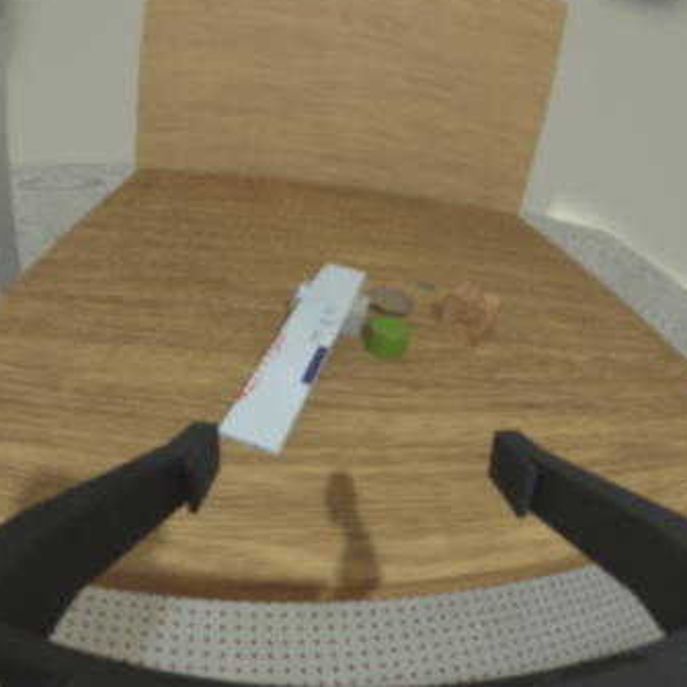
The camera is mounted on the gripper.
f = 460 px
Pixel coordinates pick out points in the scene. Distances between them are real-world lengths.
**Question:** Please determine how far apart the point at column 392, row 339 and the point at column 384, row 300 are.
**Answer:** 11.9 centimeters.

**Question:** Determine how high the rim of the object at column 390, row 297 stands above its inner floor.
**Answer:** 0.9 centimeters.

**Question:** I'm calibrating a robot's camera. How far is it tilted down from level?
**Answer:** 33°.

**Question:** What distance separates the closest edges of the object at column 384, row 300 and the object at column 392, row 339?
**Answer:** 3.8 centimeters.

